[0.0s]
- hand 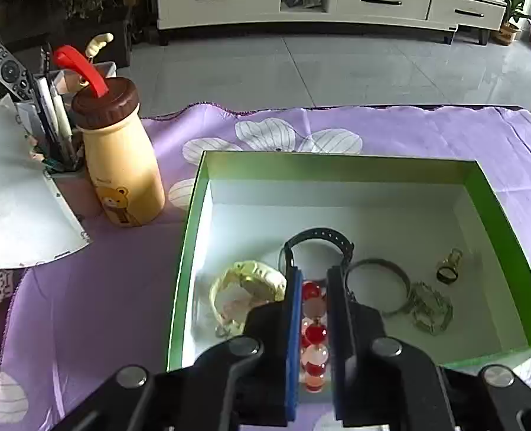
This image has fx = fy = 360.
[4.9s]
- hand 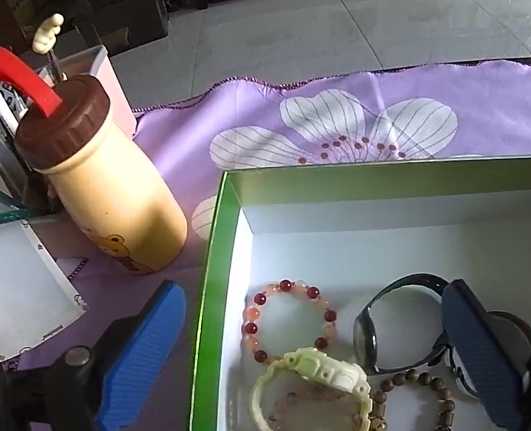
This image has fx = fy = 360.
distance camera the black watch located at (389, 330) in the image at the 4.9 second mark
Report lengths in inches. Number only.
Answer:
8.2
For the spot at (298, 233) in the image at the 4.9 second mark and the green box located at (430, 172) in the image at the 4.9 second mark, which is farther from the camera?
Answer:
spot at (298, 233) in the image at the 4.9 second mark
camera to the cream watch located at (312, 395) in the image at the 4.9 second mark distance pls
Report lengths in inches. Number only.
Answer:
7.7
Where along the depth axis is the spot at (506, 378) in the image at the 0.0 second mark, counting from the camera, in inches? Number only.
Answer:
2.3
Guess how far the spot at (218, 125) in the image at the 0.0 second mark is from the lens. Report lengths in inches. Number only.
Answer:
18.7
